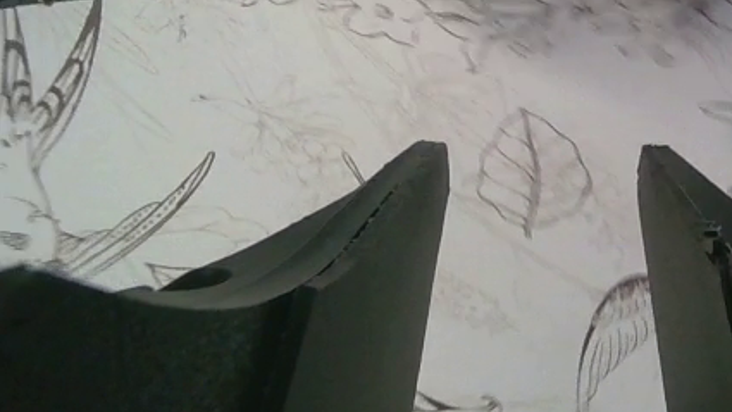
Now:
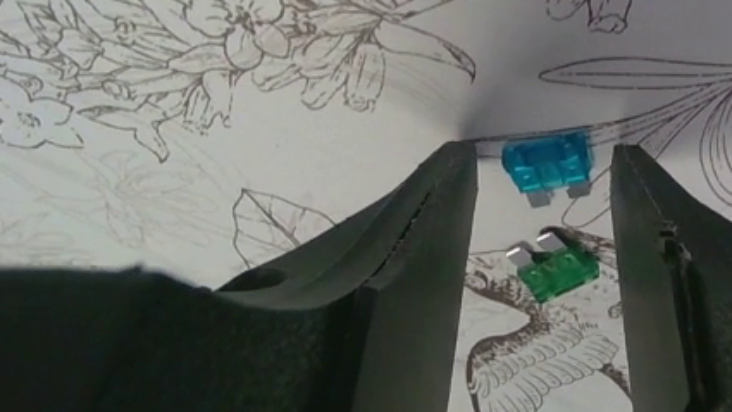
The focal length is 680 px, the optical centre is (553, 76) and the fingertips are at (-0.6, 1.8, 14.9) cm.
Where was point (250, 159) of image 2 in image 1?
[546, 85]
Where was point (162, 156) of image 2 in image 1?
[475, 66]
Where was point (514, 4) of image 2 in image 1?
out of view
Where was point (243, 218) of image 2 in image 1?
[506, 134]
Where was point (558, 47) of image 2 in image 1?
out of view
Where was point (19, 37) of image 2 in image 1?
out of view
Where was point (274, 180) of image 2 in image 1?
[554, 107]
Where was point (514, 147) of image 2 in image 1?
out of view
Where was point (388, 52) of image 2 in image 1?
[710, 24]
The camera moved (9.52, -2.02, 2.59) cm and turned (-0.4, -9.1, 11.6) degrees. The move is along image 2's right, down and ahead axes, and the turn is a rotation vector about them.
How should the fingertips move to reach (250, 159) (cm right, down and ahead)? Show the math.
In image 1: (546, 85)
Lens distortion: small
Without the rotation = (546, 85) rotated by (0.4, 9.1, -11.6) degrees = (656, 71)
Disparity in x = 656 - 250 = 406 px
Pixels from centre = 656 - 553 = 103 px
Depth = (focal length · move right - pixels from centre · move ahead) / disparity = (680 · 9.52 - 103 · 2.59) / 406 = (6473.6 - 266.77) / 406 = 6206.83 / 406 = 15.3 cm
Right of the camera = (x - centre x) · depth / focal length = (250 - 553) · 15.3 / 680 = -6.8 cm
Down from the camera = (y - centre y) · depth / focal length = (159 - 76) · 15.3 / 680 = 1.9 cm
From the fingertips = (right, down, depth) - fingertips = (-6.8, 1.9, 15.3) - (-0.6, 1.8, 14.9) = (-6.2, 0.1, 0.4) cm
Would closing now pinch that exact spot? no
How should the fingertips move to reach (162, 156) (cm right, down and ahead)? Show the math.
In image 1: (475, 66)
Lens distortion: small
Without the rotation = (475, 66) rotated by (0.4, 9.1, -11.6) degrees = (582, 66)
Disparity in x = 582 - 162 = 420 px
Pixels from centre = 582 - 553 = 29 px
Depth = (focal length · move right - pixels from centre · move ahead) / disparity = (680 · 9.52 - 29 · 2.59) / 420 = (6473.6 - 75.11) / 420 = 6398.49 / 420 = 15.2 cm
Right of the camera = (x - centre x) · depth / focal length = (162 - 553) · 15.2 / 680 = -8.7 cm
Down from the camera = (y - centre y) · depth / focal length = (156 - 76) · 15.2 / 680 = 1.8 cm
From the fingertips = (right, down, depth) - fingertips = (-8.7, 1.8, 15.2) - (-0.6, 1.8, 14.9) = (-8.1, 0.0, 0.3) cm
Would closing now pinch that exact spot? no
